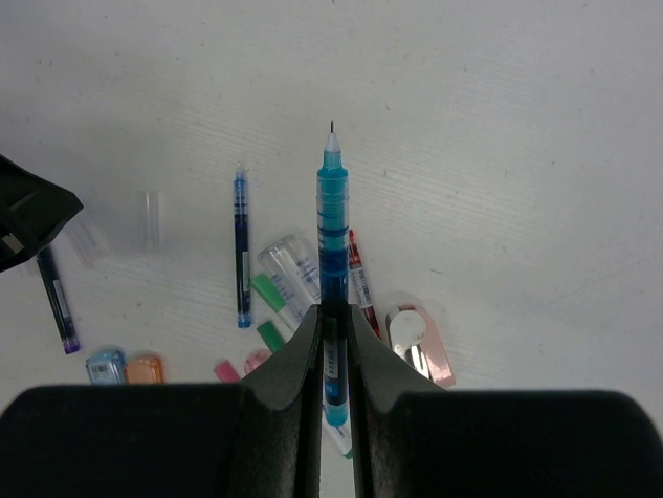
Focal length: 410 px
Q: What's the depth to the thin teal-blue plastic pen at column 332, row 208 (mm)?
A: 123 millimeters
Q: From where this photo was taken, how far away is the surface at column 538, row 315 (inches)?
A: 12.0 inches
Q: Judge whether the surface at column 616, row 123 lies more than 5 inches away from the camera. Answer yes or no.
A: Yes
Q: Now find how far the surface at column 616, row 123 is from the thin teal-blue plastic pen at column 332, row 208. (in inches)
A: 11.0 inches
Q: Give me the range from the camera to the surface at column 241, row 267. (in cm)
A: 31.0 centimeters
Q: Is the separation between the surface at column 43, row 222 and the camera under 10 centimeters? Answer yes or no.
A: No
